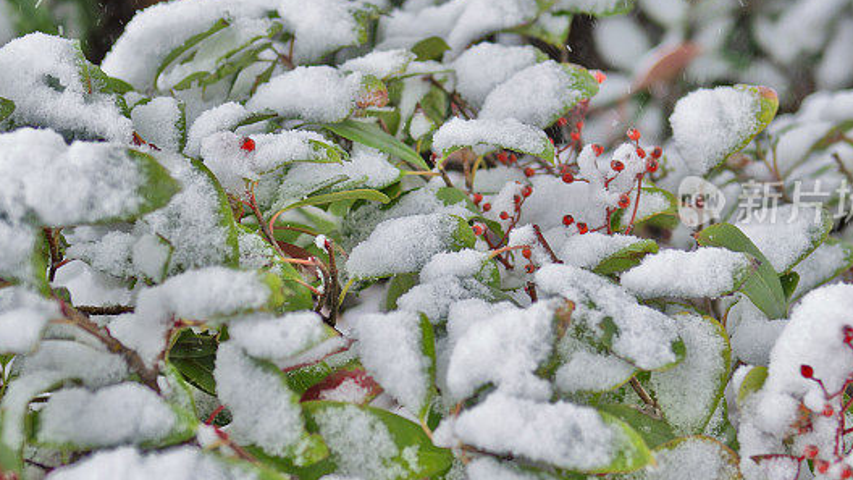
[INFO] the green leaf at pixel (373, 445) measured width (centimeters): 2
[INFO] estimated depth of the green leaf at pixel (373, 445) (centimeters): 35
